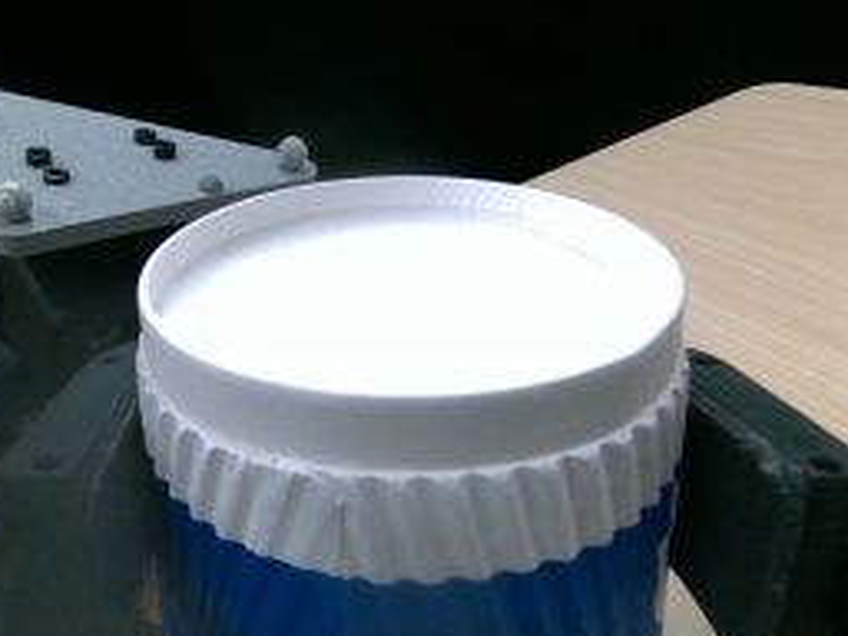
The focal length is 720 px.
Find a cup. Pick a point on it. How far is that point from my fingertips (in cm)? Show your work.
Where the fingertips would meet: at (389, 395), depth ≈ 11.2 cm
Cup: at (415, 372), depth ≈ 6.2 cm
Ahead = object depth - fingertip depth = 6.2 - 11.2 = -5.0 cm
Right of the fingertips ≈ -0.2 cm
Down from the fingertips ≈ -0.6 cm
Straight-line distance = sqrt(ahead^2 + right^2 + down^2) = sqrt((-5.0)^2 + (-0.2)^2 + (-0.6)^2) = 5.0 cm
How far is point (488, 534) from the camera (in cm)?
6.1
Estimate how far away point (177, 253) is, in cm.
8.2
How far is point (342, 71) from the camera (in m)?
1.000
